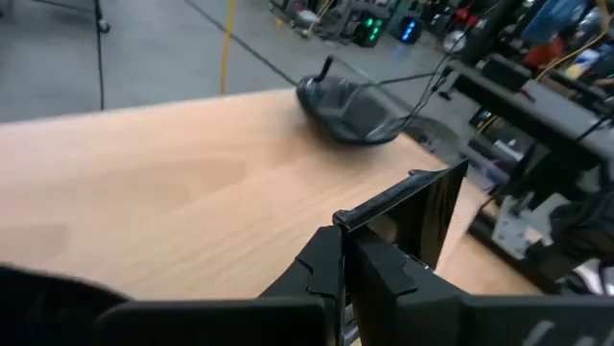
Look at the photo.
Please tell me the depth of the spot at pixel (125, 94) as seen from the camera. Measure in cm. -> 177.8 centimetres
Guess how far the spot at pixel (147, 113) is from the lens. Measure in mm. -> 181 millimetres
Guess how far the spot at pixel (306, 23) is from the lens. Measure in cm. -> 380.4 centimetres
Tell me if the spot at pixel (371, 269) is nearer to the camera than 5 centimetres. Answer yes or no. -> no
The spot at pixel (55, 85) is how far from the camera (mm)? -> 1627 millimetres
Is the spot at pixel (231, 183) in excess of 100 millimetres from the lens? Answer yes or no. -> yes
